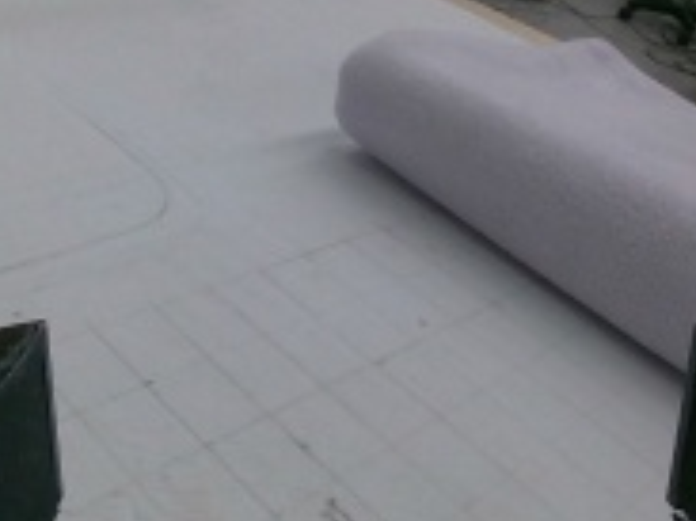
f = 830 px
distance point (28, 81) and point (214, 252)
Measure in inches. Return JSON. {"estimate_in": 4.9}
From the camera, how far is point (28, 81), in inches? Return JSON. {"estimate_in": 12.5}
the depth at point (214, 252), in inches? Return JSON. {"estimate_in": 9.9}
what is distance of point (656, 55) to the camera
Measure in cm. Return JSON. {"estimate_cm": 313.8}
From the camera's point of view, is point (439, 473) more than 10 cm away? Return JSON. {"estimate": true}
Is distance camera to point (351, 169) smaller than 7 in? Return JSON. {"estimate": false}
